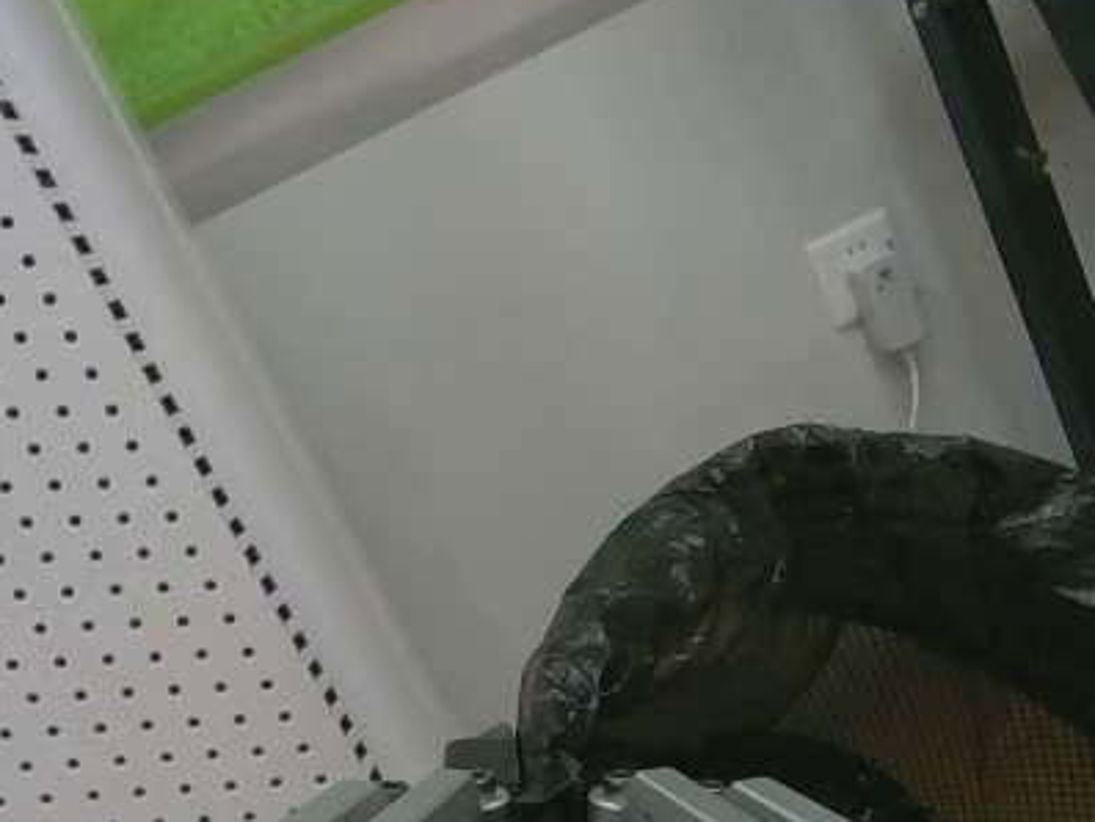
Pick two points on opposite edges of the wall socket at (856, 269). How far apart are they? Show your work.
True size ~ 6.8 cm
Edges: (821, 284), (893, 255)
Size in pixels = sqrt((893 - 821)**2 + (284 - 255)**2) = 78 px
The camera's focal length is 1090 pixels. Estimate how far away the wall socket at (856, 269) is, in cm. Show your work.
Distance from the camera = focal length * true size / size in pixels = 1090 * 6.8 / 78 = 95.0 cm
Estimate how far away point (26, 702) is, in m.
0.445
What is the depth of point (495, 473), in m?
0.993
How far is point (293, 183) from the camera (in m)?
0.928
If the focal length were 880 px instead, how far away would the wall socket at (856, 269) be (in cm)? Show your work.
Distance from the camera = focal length * true size / size in pixels = 880 * 6.8 / 78 = 76.7 cm
